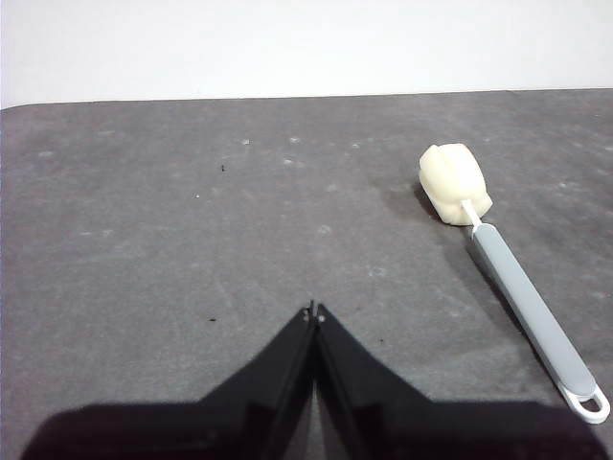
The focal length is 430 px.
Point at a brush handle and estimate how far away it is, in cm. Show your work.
Pixel: (567, 368)
Endpoints: (526, 332), (553, 315)
Apparent size = √((553 - 526)² + (332 - 315)²) = 32 px
Actual size ≈ 2.0 cm
Depth = focal length × actual size / apparent size = 430 × 2.0 / 32 = 26.9 cm
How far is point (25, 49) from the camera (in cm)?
63.6
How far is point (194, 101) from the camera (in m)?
0.71
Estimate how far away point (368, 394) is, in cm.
8.1
